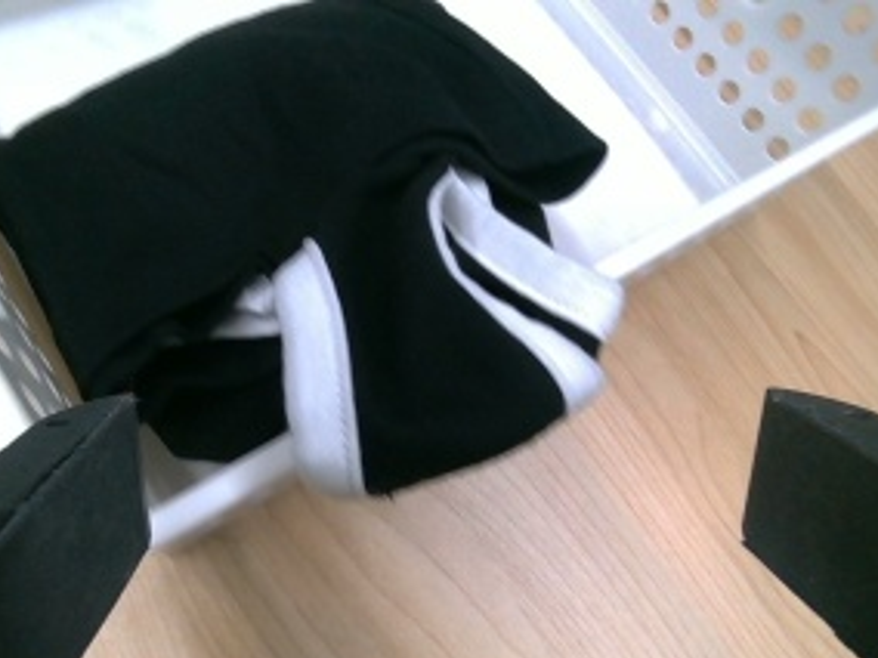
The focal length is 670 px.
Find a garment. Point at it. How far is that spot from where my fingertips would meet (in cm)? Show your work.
Where the fingertips would meet: pixel (435, 409), depth: about 11.2 cm
Garment: pixel (248, 183), depth: about 17.4 cm
Ahead = object depth - fingertip depth = 17.4 - 11.2 = 6.2 cm
Right of the fingertips: about -4.3 cm
Down from the fingertips: about -5.5 cm
Straight-line distance = sqrt(ahead^2 + right^2 + down^2) = sqrt(6.2^2 + (-4.3)^2 + (-5.5)^2) = 9.3 cm
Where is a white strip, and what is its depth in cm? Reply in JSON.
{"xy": [323, 443], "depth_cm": 11.6}
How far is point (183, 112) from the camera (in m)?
0.180
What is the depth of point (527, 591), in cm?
20.3
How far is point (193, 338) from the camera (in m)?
0.162
